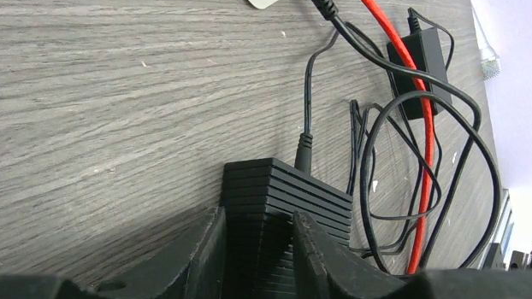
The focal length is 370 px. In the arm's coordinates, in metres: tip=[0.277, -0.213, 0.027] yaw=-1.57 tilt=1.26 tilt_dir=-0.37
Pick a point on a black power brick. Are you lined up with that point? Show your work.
Black power brick: at (422, 43)
Spot straight below the gripper: (257, 218)
Gap right in the image ≈ 0.179 m
Gap up in the image ≈ 0.156 m
Image right, in the arm's axes = (cos(yaw), sin(yaw)) = (cos(-1.57), sin(-1.57)) = (0.001, -1.000)
Image up, in the arm's axes = (-sin(yaw), cos(yaw)) = (1.000, 0.001)
Move = gap right × image right + gap up × image up = 0.179 × (0.001, -1.000) + 0.156 × (1.000, 0.001) = (0.156, -0.179) m
Target = tip + move = (0.277, -0.213) + (0.156, -0.179) = (0.433, -0.392) m
Length of the move = √(0.156² + (-0.179)²) = 0.237 m
Lined up (within 0.02 m)? 0.237 ≥ 0.02, so no
